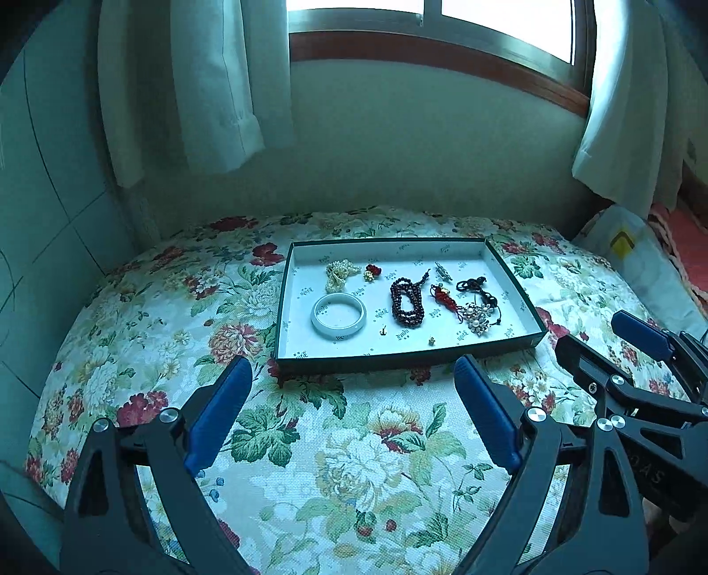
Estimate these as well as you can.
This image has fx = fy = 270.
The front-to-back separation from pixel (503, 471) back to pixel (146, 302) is 16.5 cm.
